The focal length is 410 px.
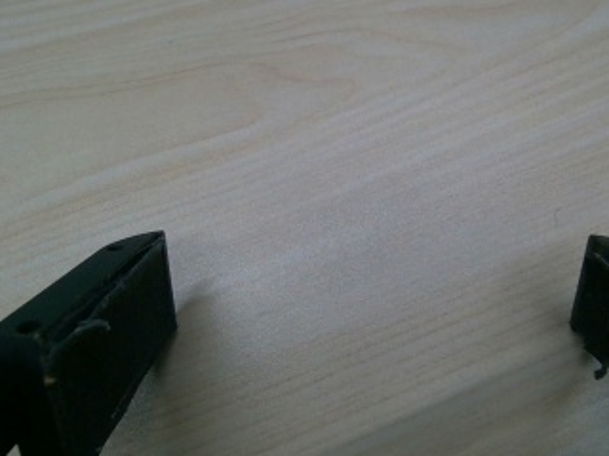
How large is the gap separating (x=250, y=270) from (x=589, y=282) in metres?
0.076

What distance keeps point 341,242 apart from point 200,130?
57mm

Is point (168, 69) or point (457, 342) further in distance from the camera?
point (168, 69)

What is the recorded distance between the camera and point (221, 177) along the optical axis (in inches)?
4.77

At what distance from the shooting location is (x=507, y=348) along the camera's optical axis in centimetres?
9.5

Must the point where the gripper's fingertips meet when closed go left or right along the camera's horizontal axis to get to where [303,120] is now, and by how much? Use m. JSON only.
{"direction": "left", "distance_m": 0.018}

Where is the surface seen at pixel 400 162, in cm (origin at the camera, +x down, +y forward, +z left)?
(-1.9, 11.9, -2.8)

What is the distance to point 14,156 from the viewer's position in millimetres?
129

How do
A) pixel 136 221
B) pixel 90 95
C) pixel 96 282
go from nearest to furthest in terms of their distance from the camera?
pixel 96 282 → pixel 136 221 → pixel 90 95

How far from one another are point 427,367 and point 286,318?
1.40 inches

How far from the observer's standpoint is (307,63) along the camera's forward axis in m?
0.139

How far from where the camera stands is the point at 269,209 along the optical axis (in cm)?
11.5

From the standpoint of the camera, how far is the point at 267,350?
0.099m

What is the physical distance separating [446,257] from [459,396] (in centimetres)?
3.4

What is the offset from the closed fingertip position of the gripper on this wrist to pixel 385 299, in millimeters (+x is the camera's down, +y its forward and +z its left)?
(10, -10, -2)

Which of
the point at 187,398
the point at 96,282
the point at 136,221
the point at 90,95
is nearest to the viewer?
the point at 96,282

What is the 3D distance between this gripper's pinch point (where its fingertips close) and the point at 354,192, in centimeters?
1.8

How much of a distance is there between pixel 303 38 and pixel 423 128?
5.4cm

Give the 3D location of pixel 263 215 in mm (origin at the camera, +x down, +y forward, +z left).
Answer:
(-3, 115, 11)

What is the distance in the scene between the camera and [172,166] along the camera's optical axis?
0.124 meters

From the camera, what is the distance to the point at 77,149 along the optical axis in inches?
5.07

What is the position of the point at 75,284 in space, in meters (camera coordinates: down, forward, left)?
(0.009, 0.069, 0.037)

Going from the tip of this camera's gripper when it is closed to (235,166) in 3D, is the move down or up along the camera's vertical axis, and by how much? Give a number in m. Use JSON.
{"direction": "up", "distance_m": 0.026}

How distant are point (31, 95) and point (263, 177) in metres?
0.083

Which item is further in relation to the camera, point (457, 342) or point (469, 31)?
point (469, 31)

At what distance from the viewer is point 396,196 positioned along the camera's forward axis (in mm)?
114

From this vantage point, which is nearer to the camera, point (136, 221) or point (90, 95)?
point (136, 221)
